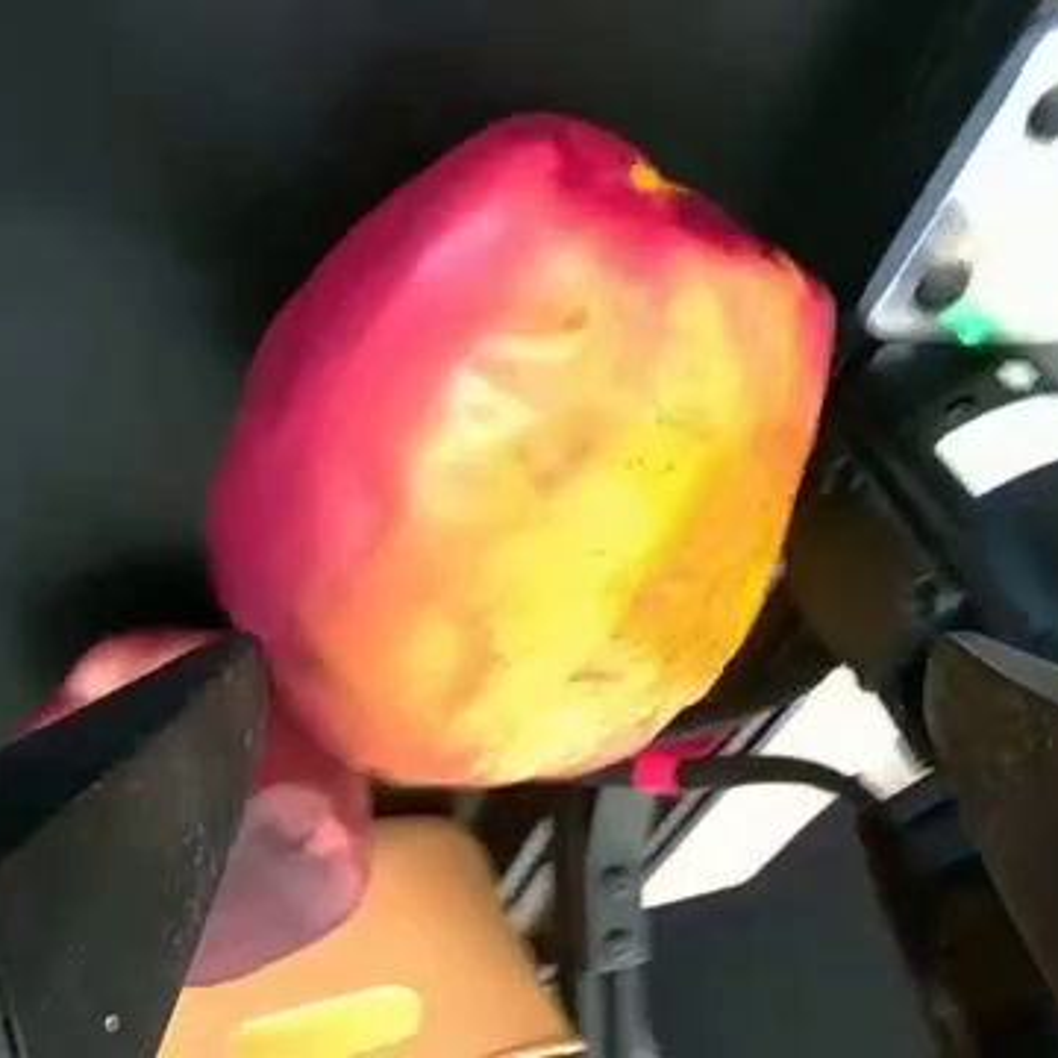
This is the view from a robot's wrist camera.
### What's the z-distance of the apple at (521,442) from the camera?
roughly 4.2 inches

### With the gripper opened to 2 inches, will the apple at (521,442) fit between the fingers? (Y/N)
N

